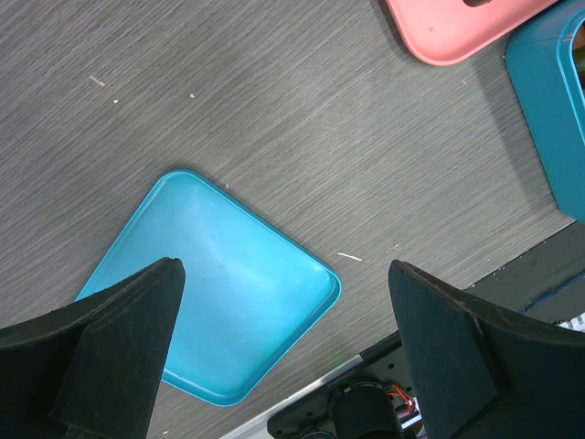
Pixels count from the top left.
I want to know how far the teal lid located at x=220, y=293 is from the camera. Roughly is fine. 32 centimetres
Can you tell if point x=504, y=282 is closer to the camera than point x=35, y=190? No
In three-dimensional space, how far apart are point x=35, y=190 and the teal lid located at x=220, y=293? Roughly is fine. 17 centimetres
